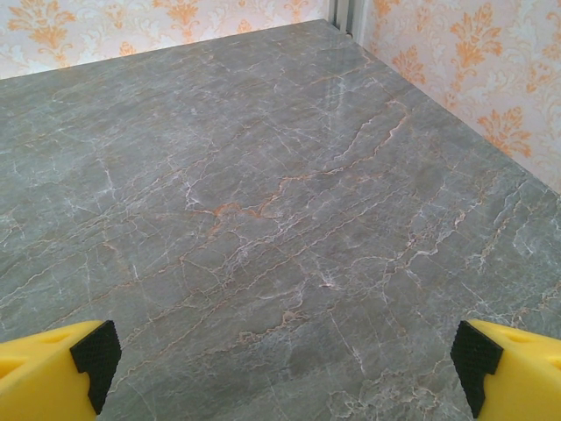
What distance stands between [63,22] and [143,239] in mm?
293

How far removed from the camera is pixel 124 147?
0.861 ft

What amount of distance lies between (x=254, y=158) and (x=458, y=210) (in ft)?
0.465

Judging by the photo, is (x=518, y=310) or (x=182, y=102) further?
(x=182, y=102)

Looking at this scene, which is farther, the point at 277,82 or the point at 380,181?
the point at 277,82

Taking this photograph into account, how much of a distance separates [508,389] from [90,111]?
33.6cm

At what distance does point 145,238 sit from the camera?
0.671ft

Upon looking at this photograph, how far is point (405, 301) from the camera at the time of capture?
6.86 inches

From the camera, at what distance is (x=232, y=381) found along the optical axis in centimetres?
15.1

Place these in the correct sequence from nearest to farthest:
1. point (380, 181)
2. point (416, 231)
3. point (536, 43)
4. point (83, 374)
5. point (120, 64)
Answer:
point (83, 374) → point (416, 231) → point (380, 181) → point (536, 43) → point (120, 64)

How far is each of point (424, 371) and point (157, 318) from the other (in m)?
0.129

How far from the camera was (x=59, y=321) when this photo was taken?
0.170 metres

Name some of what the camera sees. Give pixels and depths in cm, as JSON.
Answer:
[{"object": "patterned wall", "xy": [456, 70], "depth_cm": 33.4}]

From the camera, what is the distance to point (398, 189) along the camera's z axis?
0.227 metres

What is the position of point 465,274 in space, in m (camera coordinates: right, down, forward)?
(0.098, 0.036, 0.184)

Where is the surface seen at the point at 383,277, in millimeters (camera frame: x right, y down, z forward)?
(53, 38, 184)

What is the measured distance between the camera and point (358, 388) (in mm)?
148

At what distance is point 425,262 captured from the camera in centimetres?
18.9
